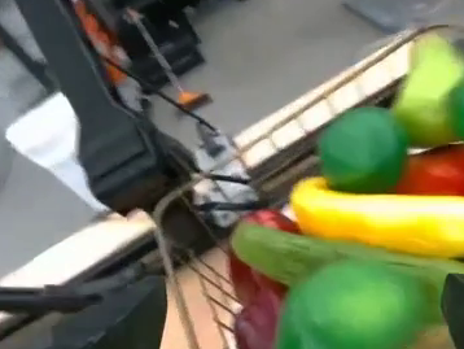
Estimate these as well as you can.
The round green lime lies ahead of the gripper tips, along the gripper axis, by 2 inches.
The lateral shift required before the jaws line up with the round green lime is 1 inch right.
